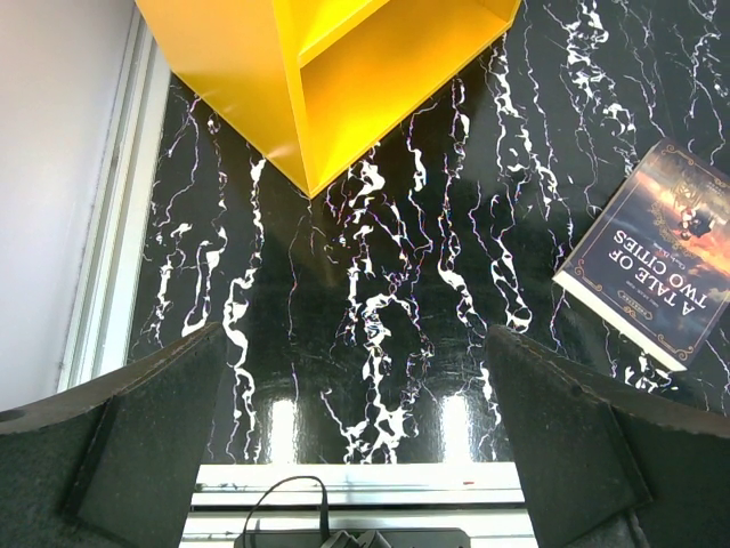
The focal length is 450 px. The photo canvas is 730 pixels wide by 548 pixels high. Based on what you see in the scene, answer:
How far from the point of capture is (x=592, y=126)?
1.682 feet

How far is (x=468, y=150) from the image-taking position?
19.67 inches

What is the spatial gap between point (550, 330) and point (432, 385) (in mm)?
130

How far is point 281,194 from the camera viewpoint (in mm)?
479

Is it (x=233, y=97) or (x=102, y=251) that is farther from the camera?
(x=102, y=251)

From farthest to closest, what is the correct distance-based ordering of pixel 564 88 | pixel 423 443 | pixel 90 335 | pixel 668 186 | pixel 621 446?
pixel 564 88
pixel 668 186
pixel 90 335
pixel 423 443
pixel 621 446

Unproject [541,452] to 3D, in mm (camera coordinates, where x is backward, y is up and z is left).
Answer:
(-108, -43, -43)

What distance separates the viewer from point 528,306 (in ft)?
1.462

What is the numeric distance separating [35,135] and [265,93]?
0.740 ft

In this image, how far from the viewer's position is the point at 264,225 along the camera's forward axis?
46.7 cm

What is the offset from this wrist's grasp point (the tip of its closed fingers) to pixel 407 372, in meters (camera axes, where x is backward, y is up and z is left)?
(-0.275, -0.071, -0.041)

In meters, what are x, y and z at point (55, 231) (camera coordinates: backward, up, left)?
(-0.429, 0.046, 0.304)

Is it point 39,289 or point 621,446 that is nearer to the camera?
point 621,446

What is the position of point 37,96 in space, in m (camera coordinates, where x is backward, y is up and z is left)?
(-0.403, 0.166, 0.302)

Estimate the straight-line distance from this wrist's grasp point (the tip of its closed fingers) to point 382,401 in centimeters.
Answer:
28.4

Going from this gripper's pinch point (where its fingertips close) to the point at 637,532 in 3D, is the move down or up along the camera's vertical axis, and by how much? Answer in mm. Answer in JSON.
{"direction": "down", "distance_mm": 23}

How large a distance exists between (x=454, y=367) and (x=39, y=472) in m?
0.392

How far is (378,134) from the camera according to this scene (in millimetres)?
491

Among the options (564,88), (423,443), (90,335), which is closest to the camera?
(423,443)

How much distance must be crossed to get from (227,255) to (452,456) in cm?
29.3

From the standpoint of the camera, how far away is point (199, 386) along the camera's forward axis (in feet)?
0.396

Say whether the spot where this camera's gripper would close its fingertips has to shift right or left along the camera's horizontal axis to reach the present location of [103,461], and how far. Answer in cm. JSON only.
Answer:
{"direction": "left", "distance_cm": 4.4}

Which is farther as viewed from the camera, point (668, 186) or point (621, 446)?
point (668, 186)

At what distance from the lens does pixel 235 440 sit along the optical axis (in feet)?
1.323

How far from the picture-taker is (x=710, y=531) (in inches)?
2.38

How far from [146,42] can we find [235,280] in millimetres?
335

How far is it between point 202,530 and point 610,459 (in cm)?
39.8
